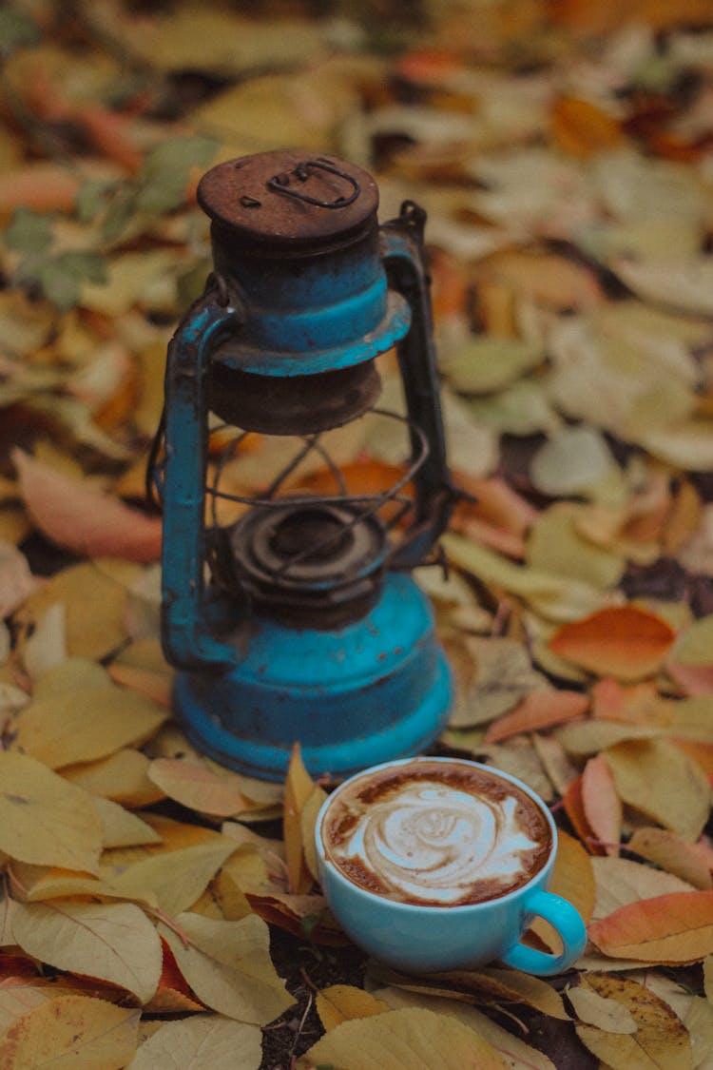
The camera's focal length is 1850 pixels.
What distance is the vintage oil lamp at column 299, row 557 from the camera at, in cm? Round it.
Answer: The camera is 76 cm from the vintage oil lamp at column 299, row 557.
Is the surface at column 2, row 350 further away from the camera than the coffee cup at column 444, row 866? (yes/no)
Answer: Yes.
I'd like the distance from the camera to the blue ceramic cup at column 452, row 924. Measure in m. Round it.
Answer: I'd say 0.66 m.
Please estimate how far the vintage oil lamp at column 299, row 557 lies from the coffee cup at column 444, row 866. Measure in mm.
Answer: The distance is about 150 mm.
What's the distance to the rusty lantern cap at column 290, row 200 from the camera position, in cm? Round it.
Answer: Close to 69 cm.
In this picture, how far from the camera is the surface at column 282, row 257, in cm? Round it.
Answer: Close to 68 cm.
